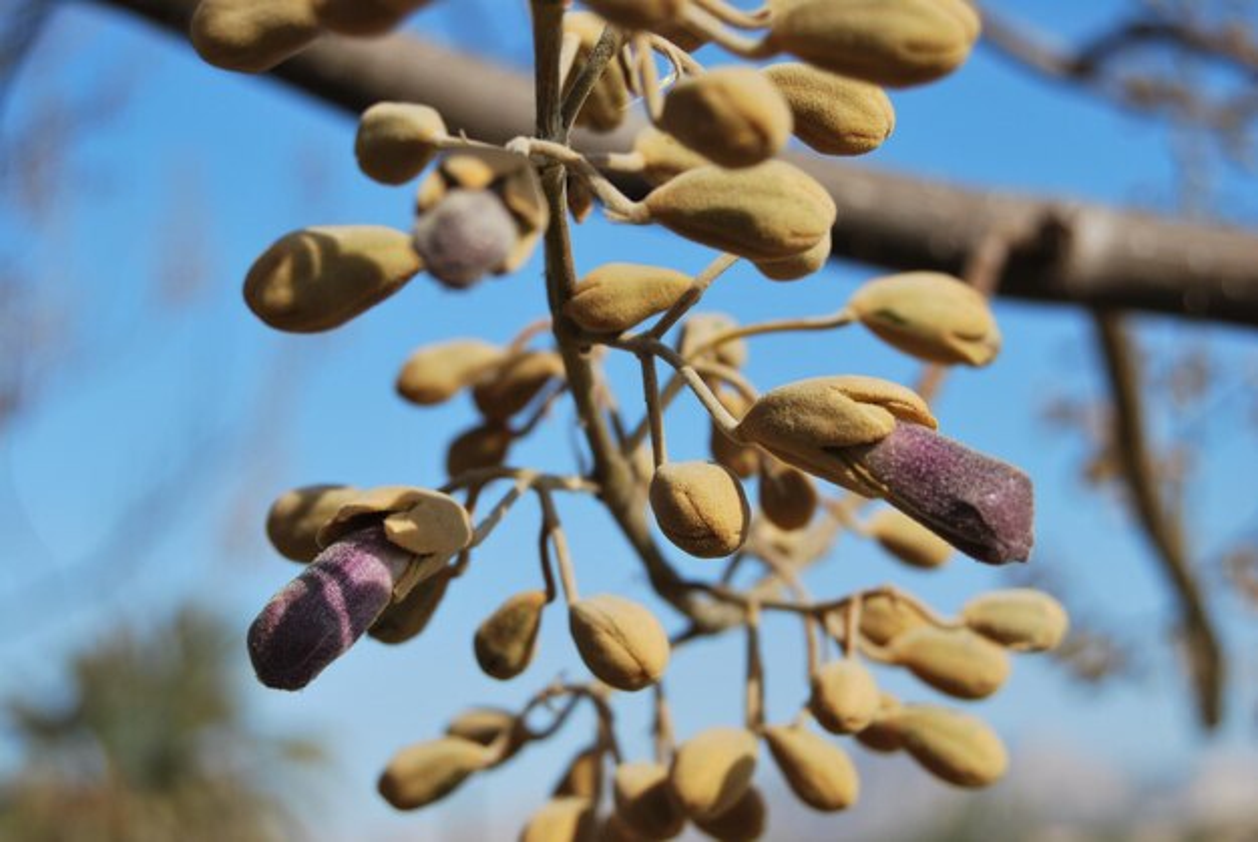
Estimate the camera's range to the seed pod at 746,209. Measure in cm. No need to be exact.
Roughly 21 centimeters.
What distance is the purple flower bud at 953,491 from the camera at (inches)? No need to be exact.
Roughly 8 inches.
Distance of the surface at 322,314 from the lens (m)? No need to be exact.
Roughly 0.22 meters.
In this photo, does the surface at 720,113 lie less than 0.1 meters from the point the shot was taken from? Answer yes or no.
No.
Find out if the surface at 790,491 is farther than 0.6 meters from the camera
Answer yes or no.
No.
